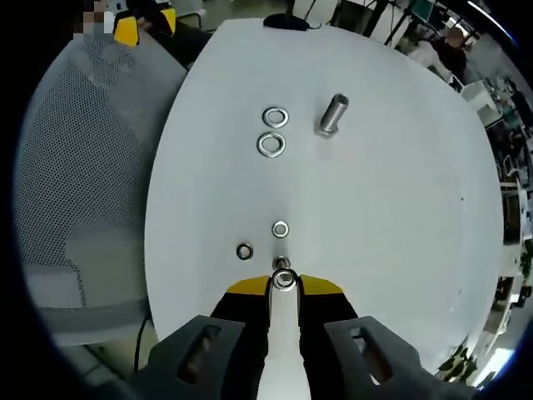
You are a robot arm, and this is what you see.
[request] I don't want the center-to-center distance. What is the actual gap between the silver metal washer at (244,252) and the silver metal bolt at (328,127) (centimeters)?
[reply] 16.6 cm
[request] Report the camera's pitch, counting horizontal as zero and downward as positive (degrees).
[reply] 80°
